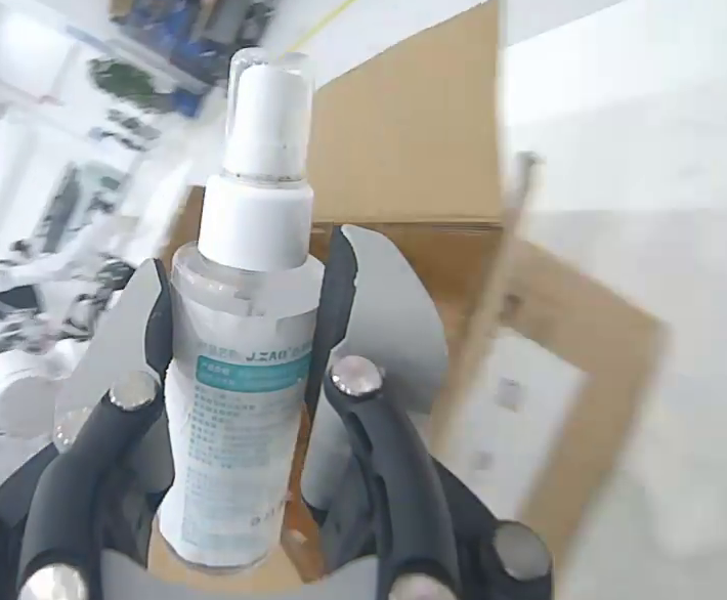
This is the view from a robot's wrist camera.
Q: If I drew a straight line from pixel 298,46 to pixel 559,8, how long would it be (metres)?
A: 2.61m
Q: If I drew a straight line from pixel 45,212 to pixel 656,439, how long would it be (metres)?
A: 8.11m
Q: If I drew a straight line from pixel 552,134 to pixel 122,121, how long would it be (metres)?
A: 7.93m
